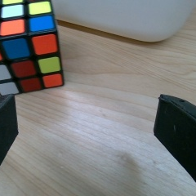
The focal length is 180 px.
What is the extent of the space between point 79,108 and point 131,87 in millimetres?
50

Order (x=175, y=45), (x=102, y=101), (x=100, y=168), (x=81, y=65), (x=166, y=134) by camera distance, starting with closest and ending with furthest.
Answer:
(x=166, y=134) → (x=100, y=168) → (x=102, y=101) → (x=81, y=65) → (x=175, y=45)

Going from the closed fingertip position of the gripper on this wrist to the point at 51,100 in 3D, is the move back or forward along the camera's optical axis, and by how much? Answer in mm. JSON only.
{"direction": "forward", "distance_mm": 31}

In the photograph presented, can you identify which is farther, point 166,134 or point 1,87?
point 1,87

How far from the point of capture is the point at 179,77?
0.169 meters

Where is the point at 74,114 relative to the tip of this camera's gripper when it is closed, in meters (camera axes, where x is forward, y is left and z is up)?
(0.025, 0.011, -0.007)

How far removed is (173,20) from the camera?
163 millimetres

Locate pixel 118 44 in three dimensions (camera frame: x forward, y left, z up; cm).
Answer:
(18.9, -2.1, 5.5)

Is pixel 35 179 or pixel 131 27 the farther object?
pixel 131 27

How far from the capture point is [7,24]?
0.348 feet

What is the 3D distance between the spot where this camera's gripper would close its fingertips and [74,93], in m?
0.040

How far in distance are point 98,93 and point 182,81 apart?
0.075m

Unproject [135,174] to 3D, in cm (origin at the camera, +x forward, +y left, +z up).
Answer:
(11.8, -2.3, -4.9)

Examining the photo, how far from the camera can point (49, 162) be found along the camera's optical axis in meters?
0.116

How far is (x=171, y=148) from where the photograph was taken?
86 mm

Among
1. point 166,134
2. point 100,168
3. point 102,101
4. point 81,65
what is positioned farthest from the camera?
point 81,65

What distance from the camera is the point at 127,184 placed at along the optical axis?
0.374ft

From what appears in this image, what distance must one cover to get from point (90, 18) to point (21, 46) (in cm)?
9.2

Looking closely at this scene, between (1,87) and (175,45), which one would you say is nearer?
(1,87)

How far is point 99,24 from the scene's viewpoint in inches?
7.00

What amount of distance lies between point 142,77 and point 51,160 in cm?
10.5

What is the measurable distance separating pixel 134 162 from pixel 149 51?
112 mm

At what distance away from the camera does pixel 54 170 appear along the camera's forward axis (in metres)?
0.114

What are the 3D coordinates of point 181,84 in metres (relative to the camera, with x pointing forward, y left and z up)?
(0.164, -0.071, 0.012)

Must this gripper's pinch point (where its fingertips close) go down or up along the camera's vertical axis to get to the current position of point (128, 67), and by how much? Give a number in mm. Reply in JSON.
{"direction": "up", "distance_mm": 35}

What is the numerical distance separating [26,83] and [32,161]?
0.059 m

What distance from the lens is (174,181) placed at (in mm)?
118
